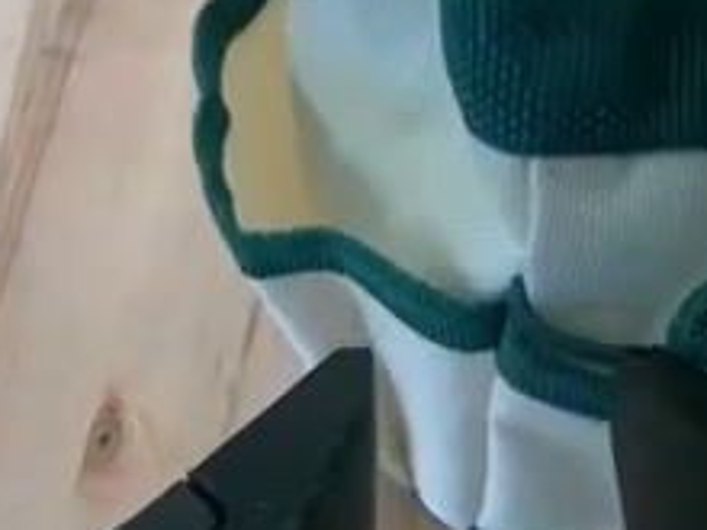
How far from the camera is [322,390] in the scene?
95 millimetres

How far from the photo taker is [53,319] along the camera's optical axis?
9.99 inches

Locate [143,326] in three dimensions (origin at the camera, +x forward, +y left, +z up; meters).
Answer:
(0.250, 0.049, -0.014)

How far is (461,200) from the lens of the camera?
0.392ft

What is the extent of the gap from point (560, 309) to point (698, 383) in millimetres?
25

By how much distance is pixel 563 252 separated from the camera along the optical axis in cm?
11.2

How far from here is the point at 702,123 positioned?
4.04 inches

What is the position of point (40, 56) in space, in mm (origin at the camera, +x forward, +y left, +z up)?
(292, 87, 59)

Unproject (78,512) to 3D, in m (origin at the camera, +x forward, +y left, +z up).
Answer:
(0.231, 0.059, -0.053)

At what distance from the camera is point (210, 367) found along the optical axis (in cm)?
24.4

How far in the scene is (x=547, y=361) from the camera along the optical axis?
0.123 metres

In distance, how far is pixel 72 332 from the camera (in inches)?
9.90

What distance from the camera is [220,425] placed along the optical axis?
237 millimetres

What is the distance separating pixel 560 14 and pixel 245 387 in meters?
0.158
